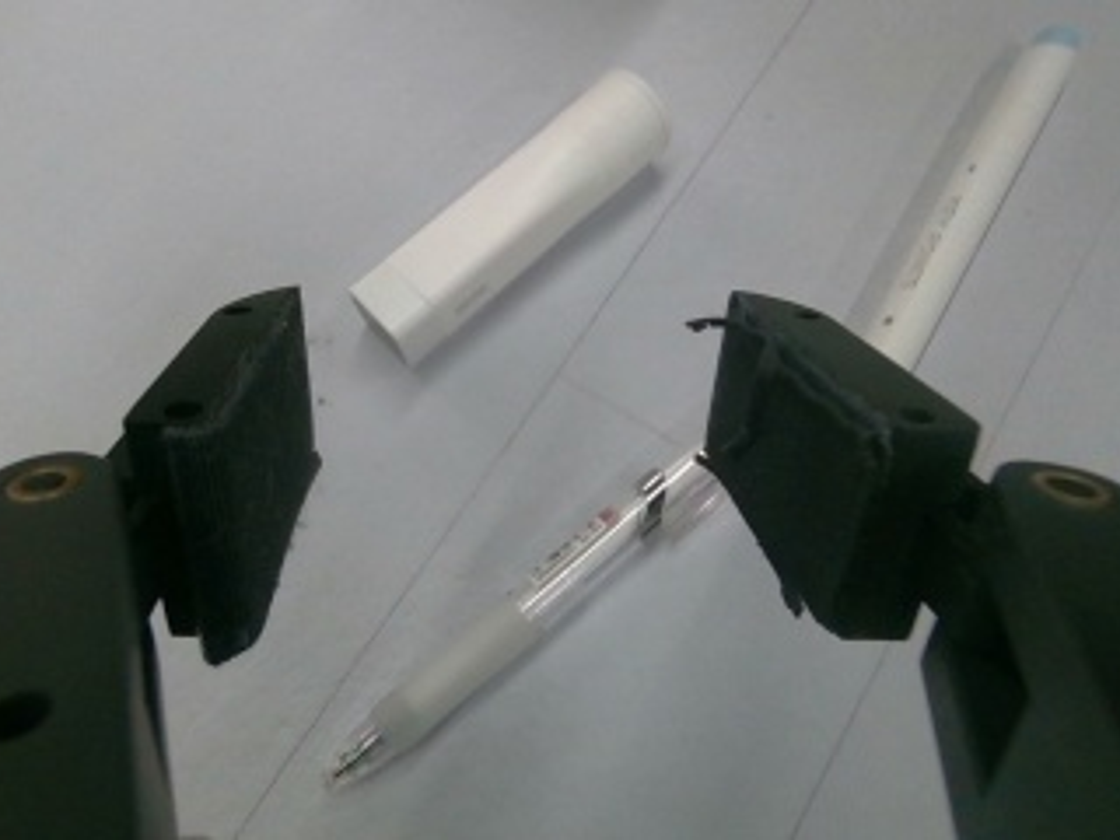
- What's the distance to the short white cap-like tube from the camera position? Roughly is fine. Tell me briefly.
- The short white cap-like tube has a depth from the camera of 7 inches.
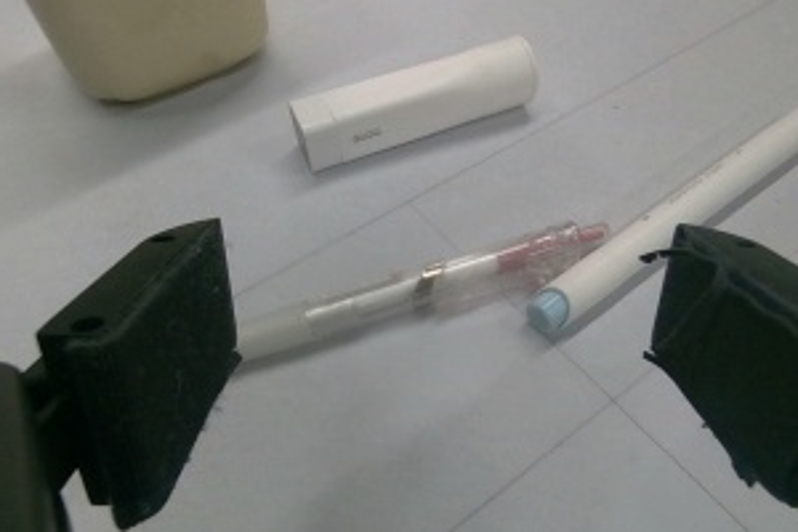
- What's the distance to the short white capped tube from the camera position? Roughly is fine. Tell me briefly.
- The short white capped tube has a depth from the camera of 8 inches.
